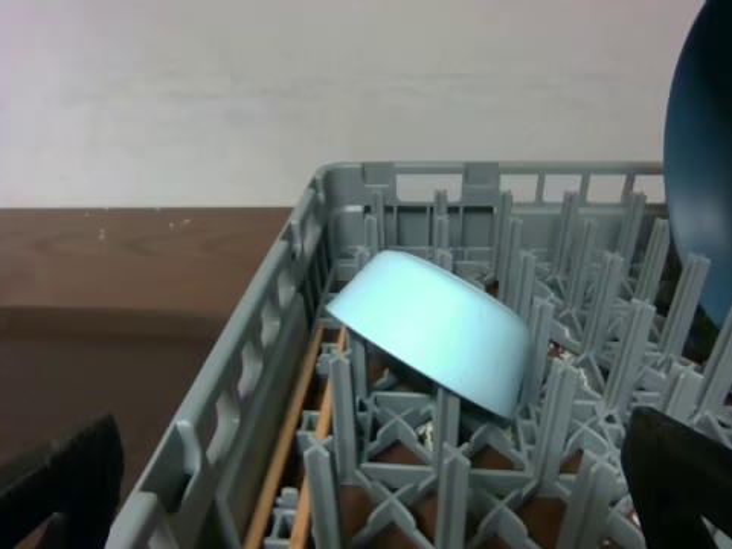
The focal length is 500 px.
[INFO] the brown tray at [5, 374] left/right from fingers: 27.6 centimeters left.
[INFO] the white bowl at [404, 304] horizontal offset from tool tip: 1.5 centimeters right.
